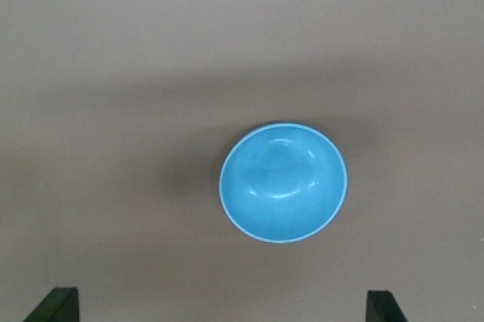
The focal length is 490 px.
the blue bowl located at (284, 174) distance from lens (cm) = 55.5
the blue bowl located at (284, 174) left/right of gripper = right
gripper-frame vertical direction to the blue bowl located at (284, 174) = down
